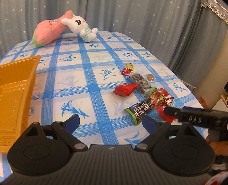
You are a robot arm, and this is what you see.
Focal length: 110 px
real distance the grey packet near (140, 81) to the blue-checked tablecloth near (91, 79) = 140 millimetres
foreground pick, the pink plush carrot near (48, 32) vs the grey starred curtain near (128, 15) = the pink plush carrot
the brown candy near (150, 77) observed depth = 329 millimetres
